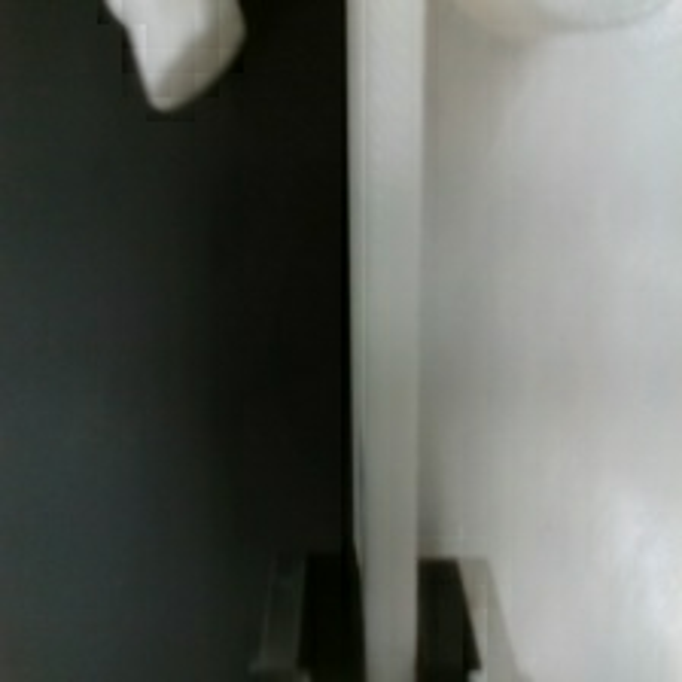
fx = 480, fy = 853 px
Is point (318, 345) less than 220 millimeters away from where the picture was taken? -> Yes
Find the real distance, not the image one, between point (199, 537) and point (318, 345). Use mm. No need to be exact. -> 41 millimeters
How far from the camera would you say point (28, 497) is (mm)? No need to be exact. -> 123 millimeters
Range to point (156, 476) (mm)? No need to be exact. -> 122 millimeters
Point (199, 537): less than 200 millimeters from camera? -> Yes
